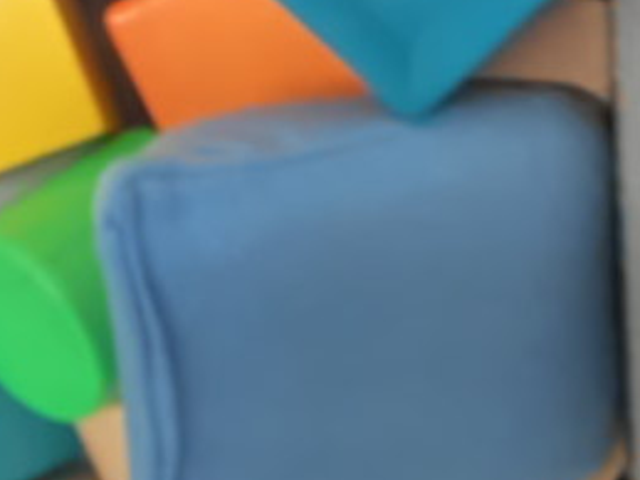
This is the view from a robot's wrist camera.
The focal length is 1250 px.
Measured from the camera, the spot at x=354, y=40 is 19.2 centimeters away.
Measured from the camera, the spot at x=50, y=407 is 23.6 centimeters away.
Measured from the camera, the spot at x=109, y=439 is 24.5 centimeters away.
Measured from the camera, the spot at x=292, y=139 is 18.8 centimeters away.
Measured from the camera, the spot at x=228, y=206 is 17.6 centimeters away.
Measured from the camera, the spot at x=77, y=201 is 22.9 centimeters away.
